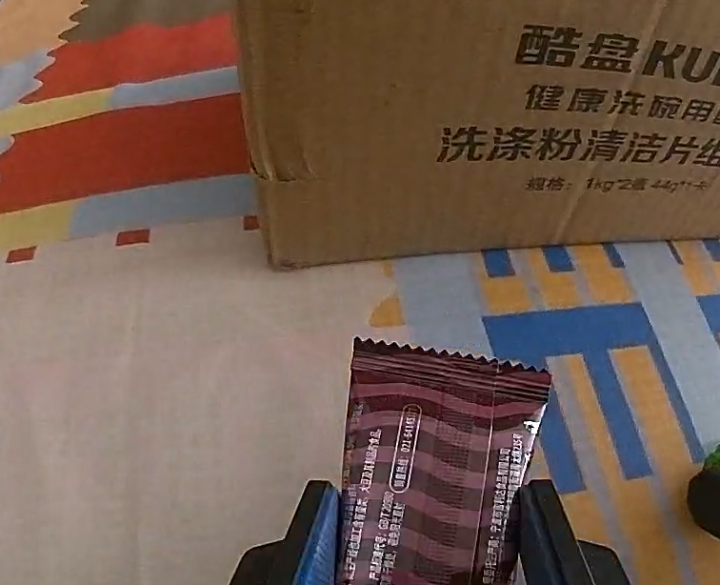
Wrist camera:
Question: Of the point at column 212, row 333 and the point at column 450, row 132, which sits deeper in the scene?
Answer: point at column 212, row 333

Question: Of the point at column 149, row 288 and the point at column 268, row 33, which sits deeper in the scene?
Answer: point at column 149, row 288

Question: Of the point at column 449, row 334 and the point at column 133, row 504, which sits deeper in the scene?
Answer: point at column 449, row 334

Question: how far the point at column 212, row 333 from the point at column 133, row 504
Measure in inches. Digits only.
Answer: 2.4

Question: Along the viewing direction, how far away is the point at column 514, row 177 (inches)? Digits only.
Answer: 6.8

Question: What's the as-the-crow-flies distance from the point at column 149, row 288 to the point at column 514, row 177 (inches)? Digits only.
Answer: 5.0

